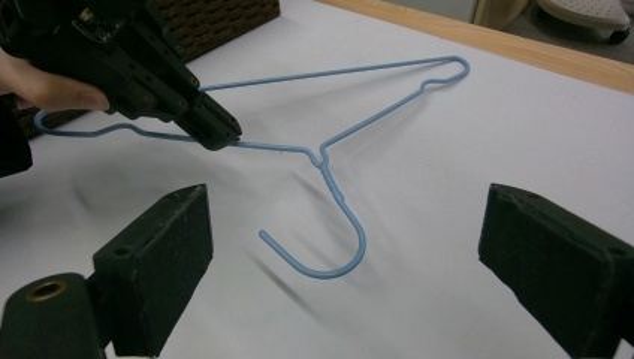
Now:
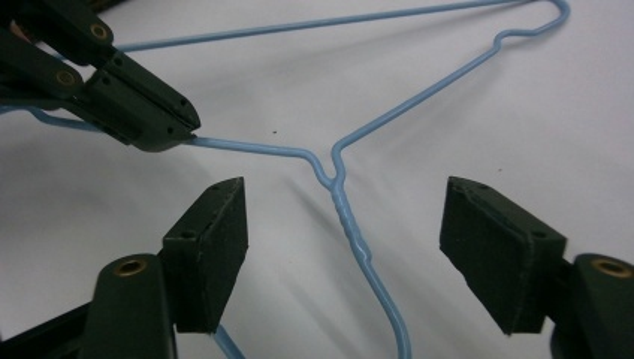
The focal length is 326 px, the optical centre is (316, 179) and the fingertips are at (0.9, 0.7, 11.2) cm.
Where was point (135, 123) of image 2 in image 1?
[209, 129]
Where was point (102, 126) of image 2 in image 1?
[192, 130]
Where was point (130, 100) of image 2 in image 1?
[207, 115]
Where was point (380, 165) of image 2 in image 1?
[350, 163]
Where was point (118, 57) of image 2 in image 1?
[203, 94]
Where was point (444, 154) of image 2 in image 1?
[391, 156]
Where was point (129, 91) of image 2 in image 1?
[206, 111]
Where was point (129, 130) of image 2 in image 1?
[204, 134]
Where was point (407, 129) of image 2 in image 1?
[367, 139]
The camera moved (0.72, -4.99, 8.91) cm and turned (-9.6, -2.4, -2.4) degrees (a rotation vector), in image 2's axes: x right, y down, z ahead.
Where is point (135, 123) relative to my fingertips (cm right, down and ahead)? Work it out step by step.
In image 1: (209, 129)
Lens distortion: small
Without the rotation = (209, 129) rotated by (9.6, 2.4, 2.4) degrees = (223, 68)
Disparity in x = 223 − 135 = 88 px
Pixels from centre = 223 − 316 = -93 px
Depth = (focal length × move right − pixels from centre × move ahead) ÷ disparity = (326 × 0.72 − (-93) × 8.91) ÷ 88 = (234.72 − (-828.63)) ÷ 88 = 1063.35 ÷ 88 = 12.1 cm
Right of the camera = (x − centre x) × depth ÷ focal length = (135 − 316) × 12.1 ÷ 326 = -6.7 cm
Down from the camera = (y − centre y) × depth ÷ focal length = (123 − 179) × 12.1 ÷ 326 = -2.1 cm
From the fingertips = (right, down, depth) − fingertips = (-6.7, -2.1, 12.1) − (0.9, 0.7, 11.2) = (-7.6, -2.8, 0.9) cm
Between the fingers? no
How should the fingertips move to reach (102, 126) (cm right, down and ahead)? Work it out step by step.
In image 1: (192, 130)
Lens distortion: small
Without the rotation = (192, 130) rotated by (9.6, 2.4, 2.4) degrees = (206, 68)
Disparity in x = 206 − 102 = 104 px
Pixels from centre = 206 − 316 = -110 px
Depth = (focal length × move right − pixels from centre × move ahead) ÷ disparity = (326 × 0.72 − (-110) × 8.91) ÷ 104 = (234.72 − (-980.1)) ÷ 104 = 1214.82 ÷ 104 = 11.7 cm
Right of the camera = (x − centre x) × depth ÷ focal length = (102 − 316) × 11.7 ÷ 326 = -7.7 cm
Down from the camera = (y − centre y) × depth ÷ focal length = (126 − 179) × 11.7 ÷ 326 = -1.9 cm
From the fingertips = (right, down, depth) − fingertips = (-7.7, -1.9, 11.7) − (0.9, 0.7, 11.2) = (-8.6, -2.6, 0.5) cm
Between the fingers? no
